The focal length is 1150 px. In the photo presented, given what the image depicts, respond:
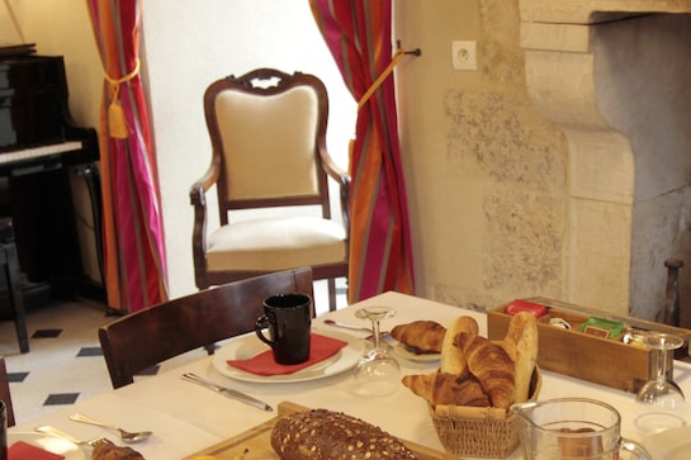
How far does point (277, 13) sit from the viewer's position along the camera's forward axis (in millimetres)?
4757

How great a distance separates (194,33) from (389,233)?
1.37 metres

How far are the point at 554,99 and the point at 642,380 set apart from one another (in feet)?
4.82

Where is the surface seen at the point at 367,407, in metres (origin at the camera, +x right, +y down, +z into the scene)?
(0.03, 0.26, 1.68)

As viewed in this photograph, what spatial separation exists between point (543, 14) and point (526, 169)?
0.54 meters

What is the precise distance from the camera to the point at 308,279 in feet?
7.38

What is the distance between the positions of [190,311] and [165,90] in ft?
8.37

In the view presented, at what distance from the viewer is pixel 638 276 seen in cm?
313

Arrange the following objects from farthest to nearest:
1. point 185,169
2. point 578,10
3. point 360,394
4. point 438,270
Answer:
point 185,169 > point 438,270 > point 578,10 > point 360,394

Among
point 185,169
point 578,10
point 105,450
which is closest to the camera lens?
point 105,450

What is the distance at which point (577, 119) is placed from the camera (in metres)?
3.03

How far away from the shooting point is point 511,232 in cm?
346

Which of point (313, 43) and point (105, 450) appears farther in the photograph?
point (313, 43)

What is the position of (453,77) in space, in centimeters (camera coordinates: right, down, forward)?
(33, -45, 349)

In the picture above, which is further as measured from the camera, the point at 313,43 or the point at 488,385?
the point at 313,43

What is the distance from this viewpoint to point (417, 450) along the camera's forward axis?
1494 millimetres

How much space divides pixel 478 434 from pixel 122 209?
10.3ft

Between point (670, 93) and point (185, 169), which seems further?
point (185, 169)

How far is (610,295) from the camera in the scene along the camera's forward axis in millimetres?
3158

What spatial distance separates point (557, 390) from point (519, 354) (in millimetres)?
214

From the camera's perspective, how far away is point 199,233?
3713 mm

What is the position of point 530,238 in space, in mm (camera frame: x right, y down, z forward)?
(551, 26, 3402)

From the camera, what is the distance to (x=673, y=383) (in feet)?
5.28
